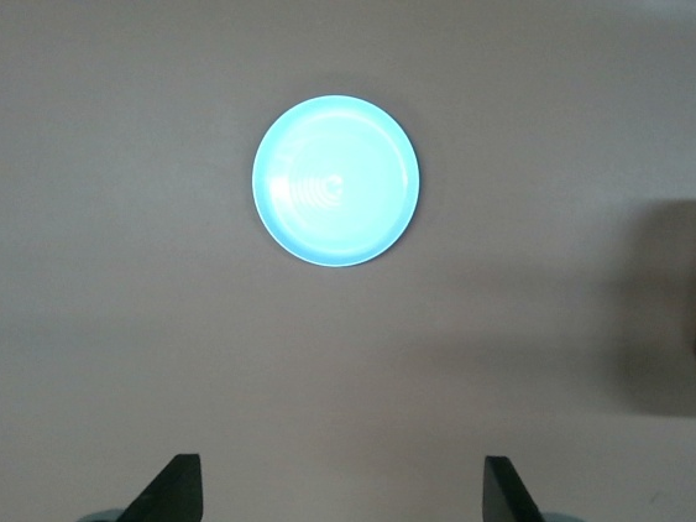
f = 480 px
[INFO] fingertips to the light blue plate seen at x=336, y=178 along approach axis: 39.3 cm
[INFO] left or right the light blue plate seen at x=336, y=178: Left
